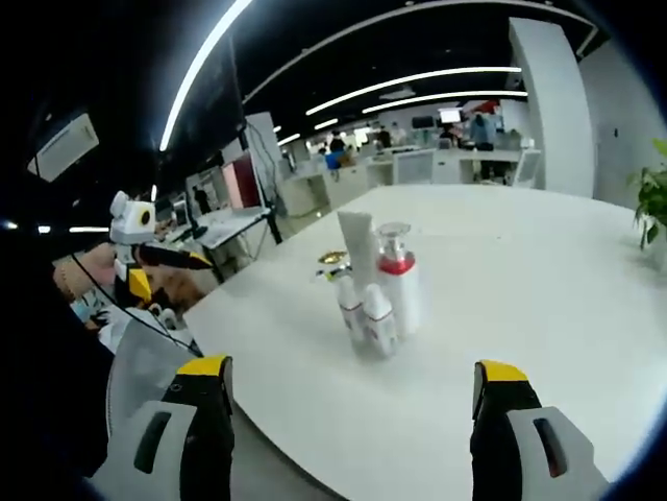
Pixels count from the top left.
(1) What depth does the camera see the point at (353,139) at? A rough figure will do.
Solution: 5.07 m.
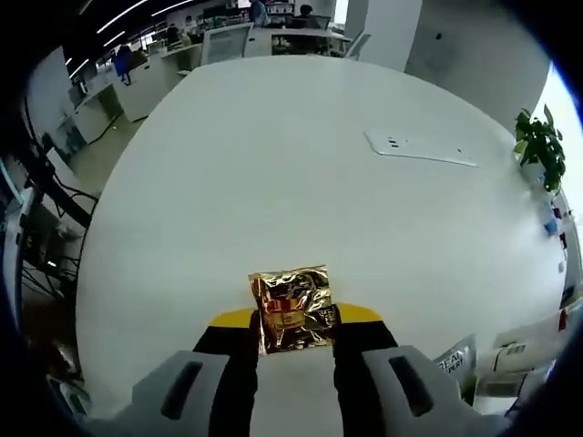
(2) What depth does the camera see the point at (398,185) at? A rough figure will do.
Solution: 0.22 m.
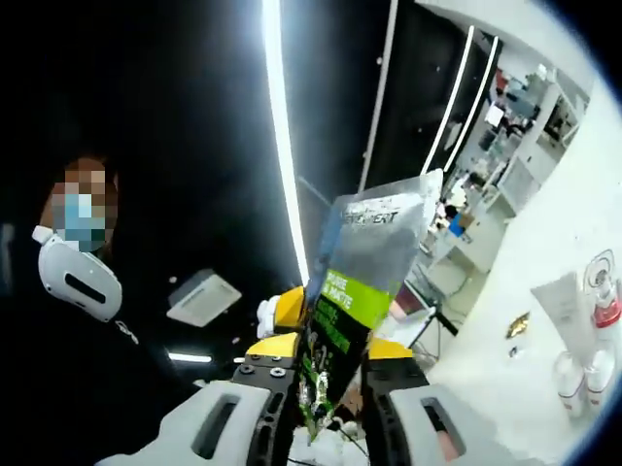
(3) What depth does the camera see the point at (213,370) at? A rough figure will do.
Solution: 4.08 m.
